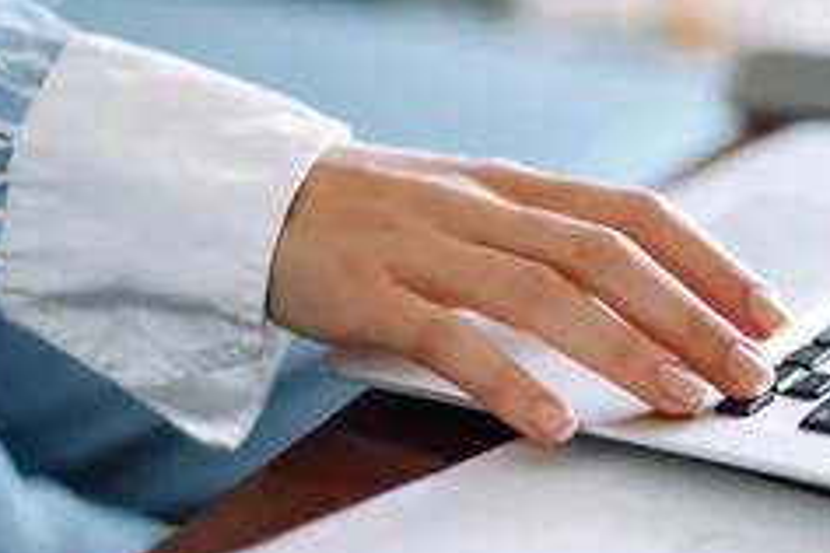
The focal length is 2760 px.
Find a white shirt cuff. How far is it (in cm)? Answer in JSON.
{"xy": [155, 229], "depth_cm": 84.1}
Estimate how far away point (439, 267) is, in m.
0.833
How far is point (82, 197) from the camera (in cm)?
84.3
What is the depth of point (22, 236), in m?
0.848
